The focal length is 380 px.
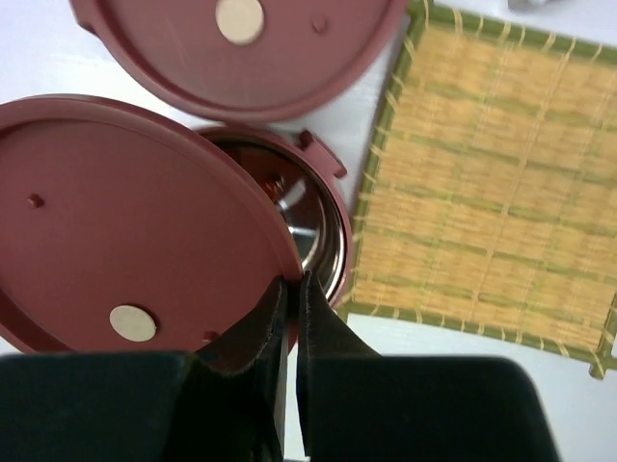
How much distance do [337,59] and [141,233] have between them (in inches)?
4.40

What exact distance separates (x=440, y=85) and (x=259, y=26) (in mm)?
132

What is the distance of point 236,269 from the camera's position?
0.487 feet

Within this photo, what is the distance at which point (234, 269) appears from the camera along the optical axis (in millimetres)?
148

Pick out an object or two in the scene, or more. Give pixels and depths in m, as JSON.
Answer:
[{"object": "lunch box bowl", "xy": [325, 226], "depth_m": 0.234}, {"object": "woven mat", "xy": [483, 182], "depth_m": 0.265}, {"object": "red lid", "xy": [145, 242], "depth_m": 0.147}]

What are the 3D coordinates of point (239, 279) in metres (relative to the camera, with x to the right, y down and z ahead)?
(-0.028, 0.018, 0.151)

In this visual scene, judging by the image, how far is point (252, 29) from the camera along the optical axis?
6.52 inches

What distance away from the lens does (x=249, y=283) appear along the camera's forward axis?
151 mm

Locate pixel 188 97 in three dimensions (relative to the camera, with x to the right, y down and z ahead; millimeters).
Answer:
(-56, -62, 173)

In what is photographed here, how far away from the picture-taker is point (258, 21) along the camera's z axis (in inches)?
6.48

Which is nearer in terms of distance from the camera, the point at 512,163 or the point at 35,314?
the point at 35,314

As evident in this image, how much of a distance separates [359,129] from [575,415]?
0.987ft

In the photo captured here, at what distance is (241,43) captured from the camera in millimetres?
169

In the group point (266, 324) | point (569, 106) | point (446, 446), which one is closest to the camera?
point (446, 446)

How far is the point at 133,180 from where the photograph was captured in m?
0.13

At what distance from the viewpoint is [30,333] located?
176mm

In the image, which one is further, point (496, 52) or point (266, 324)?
point (496, 52)

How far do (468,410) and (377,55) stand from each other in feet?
0.52
